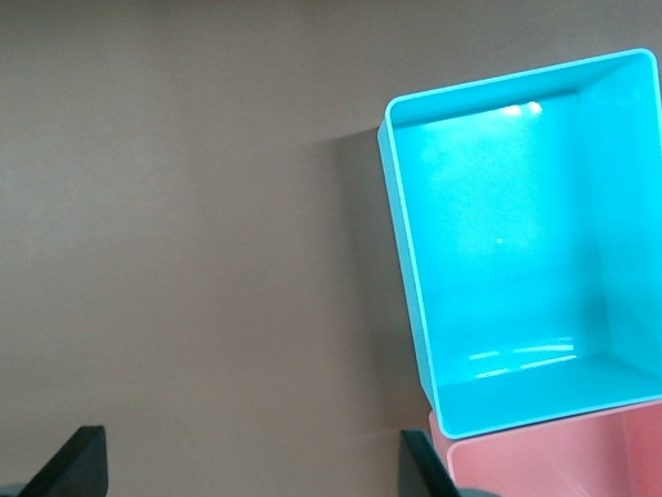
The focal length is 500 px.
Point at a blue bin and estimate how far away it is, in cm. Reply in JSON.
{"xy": [528, 189], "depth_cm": 54.5}
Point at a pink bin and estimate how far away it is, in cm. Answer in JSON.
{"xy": [620, 466], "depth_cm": 57.6}
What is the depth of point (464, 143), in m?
0.54
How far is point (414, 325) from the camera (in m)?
0.54
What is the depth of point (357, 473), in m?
0.58
